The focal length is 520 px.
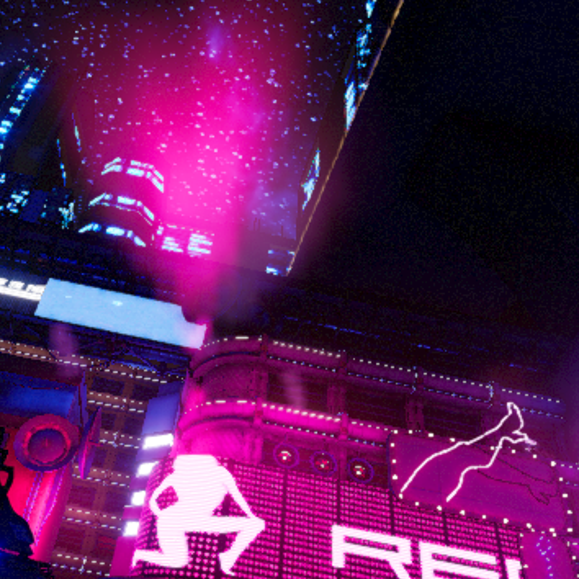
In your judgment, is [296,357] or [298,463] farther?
[296,357]

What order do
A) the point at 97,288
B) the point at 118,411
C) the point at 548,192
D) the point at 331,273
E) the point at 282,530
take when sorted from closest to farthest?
the point at 282,530, the point at 97,288, the point at 548,192, the point at 118,411, the point at 331,273

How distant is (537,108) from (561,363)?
2776cm

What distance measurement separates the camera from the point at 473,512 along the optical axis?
2831 cm

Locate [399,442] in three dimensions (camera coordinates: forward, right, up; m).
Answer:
(29.93, 6.03, -8.75)

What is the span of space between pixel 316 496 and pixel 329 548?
2.64 meters

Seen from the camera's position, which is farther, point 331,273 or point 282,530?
point 331,273

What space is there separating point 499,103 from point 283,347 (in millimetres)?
36363

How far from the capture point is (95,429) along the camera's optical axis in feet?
119

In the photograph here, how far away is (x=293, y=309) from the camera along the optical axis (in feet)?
146

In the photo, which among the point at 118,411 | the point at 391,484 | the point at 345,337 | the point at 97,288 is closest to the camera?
the point at 391,484

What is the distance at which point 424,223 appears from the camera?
2616 inches

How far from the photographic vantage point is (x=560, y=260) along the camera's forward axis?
50.9 m

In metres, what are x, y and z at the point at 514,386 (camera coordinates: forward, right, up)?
(46.34, 18.05, -8.46)

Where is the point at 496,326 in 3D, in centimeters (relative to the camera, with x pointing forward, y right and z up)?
(4718, 1663, -354)

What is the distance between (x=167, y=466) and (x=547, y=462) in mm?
21709

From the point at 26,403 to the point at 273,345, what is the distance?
18297 mm

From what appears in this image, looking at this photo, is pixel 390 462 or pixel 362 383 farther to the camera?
pixel 362 383

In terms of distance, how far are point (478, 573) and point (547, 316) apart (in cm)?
3125

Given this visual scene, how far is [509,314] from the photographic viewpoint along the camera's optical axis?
7567 cm

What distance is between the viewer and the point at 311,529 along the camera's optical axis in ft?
82.0

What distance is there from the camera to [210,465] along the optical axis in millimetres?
25682

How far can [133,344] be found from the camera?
39.1m
